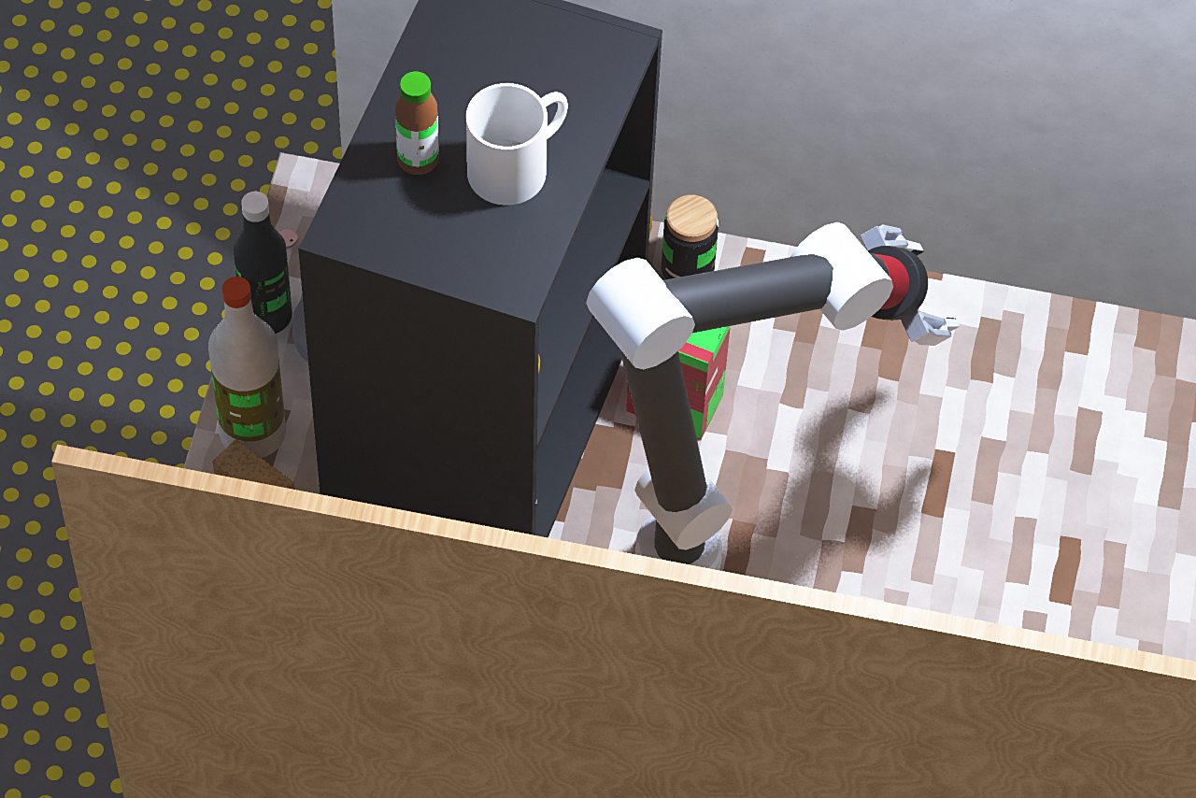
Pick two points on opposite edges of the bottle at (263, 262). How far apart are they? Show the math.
Physical size ≈ 5.9 cm
Edges: (234, 265), (287, 260)
Size in the image = √((287 − 234)² + (265 − 260)²) = 53 px
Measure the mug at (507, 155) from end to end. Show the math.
Physical size ≈ 12.2 cm
Edges: (498, 204), (521, 86)
Size in the image = √((521 − 498)² + (204 − 86)²) = 120 px
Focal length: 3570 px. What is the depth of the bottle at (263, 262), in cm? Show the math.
Depth = focal length × physical size ÷ size in the image = 3570 × 5.9 ÷ 53 = 397.4 cm
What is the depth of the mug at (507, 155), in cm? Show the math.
Depth = focal length × physical size ÷ size in the image = 3570 × 12.2 ÷ 120 = 362.9 cm
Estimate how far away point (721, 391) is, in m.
4.112
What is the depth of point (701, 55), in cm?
444.9
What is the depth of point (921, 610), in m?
3.407
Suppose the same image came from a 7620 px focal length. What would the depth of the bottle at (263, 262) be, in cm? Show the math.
Depth = focal length × physical size ÷ size in the image = 7620 × 5.9 ÷ 53 = 848.3 cm
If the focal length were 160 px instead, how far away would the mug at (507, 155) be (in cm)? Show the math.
Depth = focal length × physical size ÷ size in the image = 160 × 12.2 ÷ 120 = 16.3 cm
